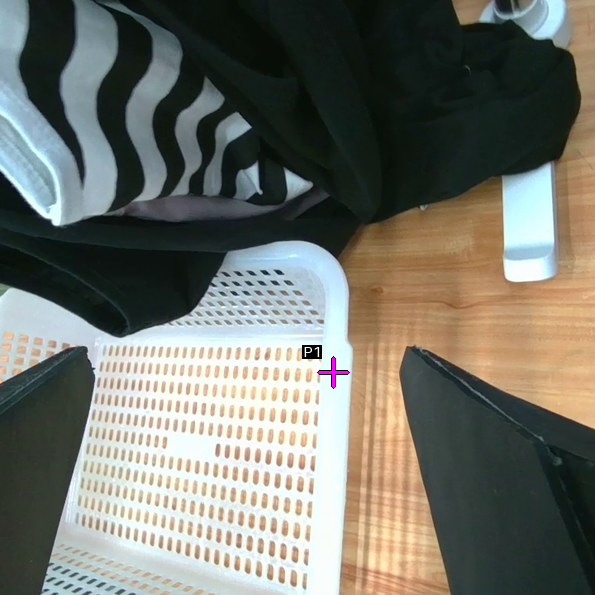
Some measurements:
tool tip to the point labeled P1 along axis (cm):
7.0
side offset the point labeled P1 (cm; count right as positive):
+4.7
